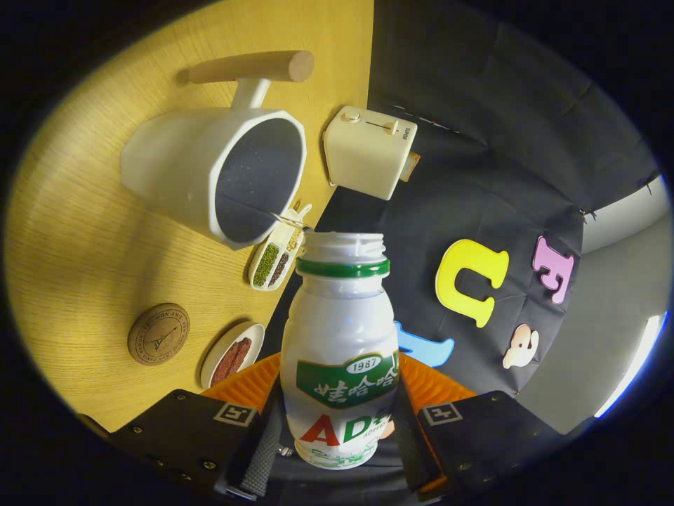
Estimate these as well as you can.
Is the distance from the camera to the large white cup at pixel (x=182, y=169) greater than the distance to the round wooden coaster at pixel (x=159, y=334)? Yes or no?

no

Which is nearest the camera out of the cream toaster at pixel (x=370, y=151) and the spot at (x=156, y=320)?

I'd say the spot at (x=156, y=320).

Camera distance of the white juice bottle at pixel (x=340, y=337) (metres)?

The camera is 0.080 metres from the white juice bottle at pixel (x=340, y=337).

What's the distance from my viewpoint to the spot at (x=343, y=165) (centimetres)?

Close to 42.4 centimetres.

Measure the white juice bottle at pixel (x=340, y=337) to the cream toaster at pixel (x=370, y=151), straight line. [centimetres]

~36.5 centimetres

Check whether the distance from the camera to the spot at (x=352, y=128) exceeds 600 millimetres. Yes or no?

no

